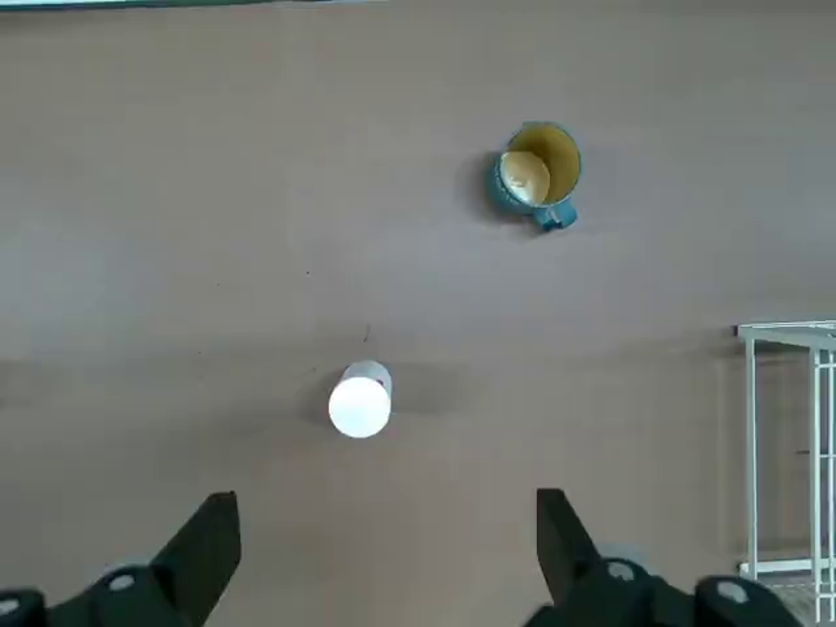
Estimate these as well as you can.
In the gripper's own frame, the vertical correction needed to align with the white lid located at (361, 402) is 2.5 inches down.
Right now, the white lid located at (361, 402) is 12.6 inches from the gripper tips.
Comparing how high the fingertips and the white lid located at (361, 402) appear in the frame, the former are lower.
